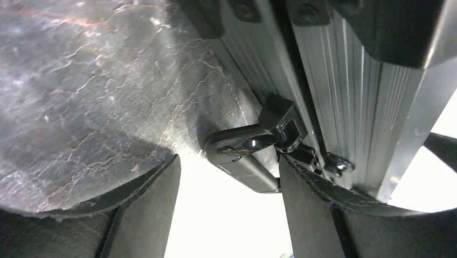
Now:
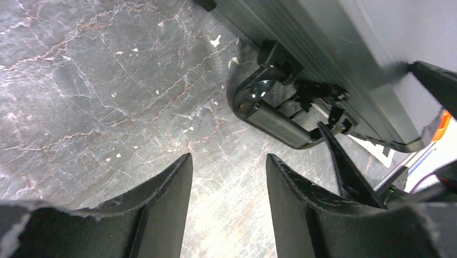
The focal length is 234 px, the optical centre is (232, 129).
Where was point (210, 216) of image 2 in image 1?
out of view
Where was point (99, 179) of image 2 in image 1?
out of view
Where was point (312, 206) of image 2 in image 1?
on the gripper
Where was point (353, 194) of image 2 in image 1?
moved
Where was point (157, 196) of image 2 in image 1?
on the gripper
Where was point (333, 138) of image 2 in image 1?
moved
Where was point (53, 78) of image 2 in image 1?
out of view
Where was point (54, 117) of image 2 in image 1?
out of view
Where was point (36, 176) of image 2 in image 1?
out of view
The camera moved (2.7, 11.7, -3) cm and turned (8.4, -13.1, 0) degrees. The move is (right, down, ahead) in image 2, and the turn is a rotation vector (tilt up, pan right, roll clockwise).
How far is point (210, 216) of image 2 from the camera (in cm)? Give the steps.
In image 1: out of view, so can't triangulate
Depth ≈ 24.1 cm
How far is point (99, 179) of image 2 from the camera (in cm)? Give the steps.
In image 1: out of view, so can't triangulate
Depth ≈ 16.9 cm
